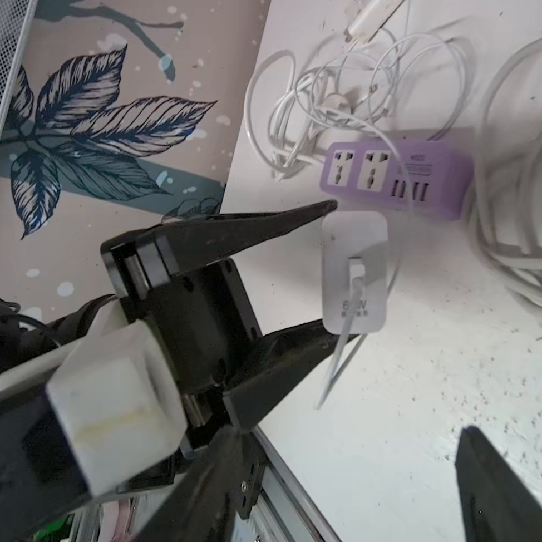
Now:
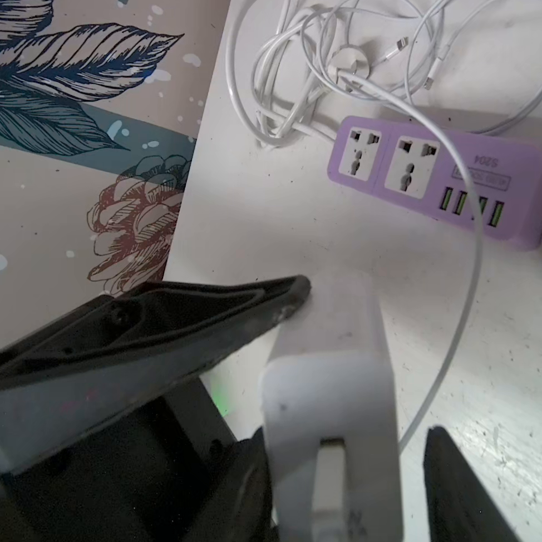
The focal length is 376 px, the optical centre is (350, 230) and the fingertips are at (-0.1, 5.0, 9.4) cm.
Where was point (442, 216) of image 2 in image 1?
[393, 201]
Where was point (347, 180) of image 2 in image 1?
[333, 189]
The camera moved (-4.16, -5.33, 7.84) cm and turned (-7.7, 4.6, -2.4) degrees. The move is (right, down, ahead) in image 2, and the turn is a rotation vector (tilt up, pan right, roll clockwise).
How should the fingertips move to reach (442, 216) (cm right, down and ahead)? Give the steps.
Match in image 1: (393, 201)
Lens distortion: small
Without the rotation = (393, 201) rotated by (7.7, -4.6, 2.4) degrees = (365, 151)
Disparity in x = 365 − 442 = -77 px
Pixels from centre = 365 − 350 = 15 px
Depth = (focal length × move right − pixels from centre × move ahead) / disparity = (376 × (-4.16) − 15 × 7.84) / (-77) = (-1564.16 − 117.6) / (-77) = -1681.76 / (-77) = 21.8 cm
Right of the camera = (x − centre x) × depth / focal length = (442 − 350) × 21.8 / 376 = 5.3 cm
Down from the camera = (y − centre y) × depth / focal length = (216 − 230) × 21.8 / 376 = -0.8 cm
From the fingertips = (right, down, depth) − fingertips = (5.3, -0.8, 21.8) − (-0.1, 5.0, 9.4) = (5.4, -5.8, 12.4) cm
Would the fingertips close on that exact spot? no
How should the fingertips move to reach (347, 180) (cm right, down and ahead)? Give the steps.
Match in image 1: (333, 189)
Lens distortion: small
Without the rotation = (333, 189) rotated by (7.7, -4.6, 2.4) degrees = (305, 135)
Disparity in y = 135 − 180 = -45 px
Pixels from centre = 135 − 230 = -95 px
Depth = (focal length × move down − pixels from centre × move ahead) / disparity = (376 × (-5.33) − (-95) × 7.84) / (-45) = (-2004.08 − (-744.8)) / (-45) = -1259.28 / (-45) = 28.0 cm
Right of the camera ≈ -0.2 cm
Down from the camera ≈ -3.5 cm
From the fingertips = (right, down, depth) − fingertips = (-0.2, -3.5, 28.0) − (-0.1, 5.0, 9.4) = (-0.1, -8.5, 18.6) cm
Would the fingertips close on that exact spot? no
